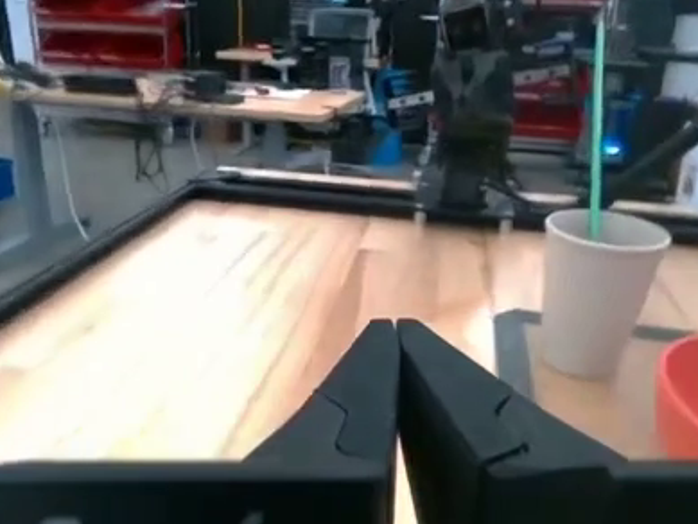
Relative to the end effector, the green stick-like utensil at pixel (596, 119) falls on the right.
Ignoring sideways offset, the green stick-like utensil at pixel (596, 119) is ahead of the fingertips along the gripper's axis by 394 millimetres.
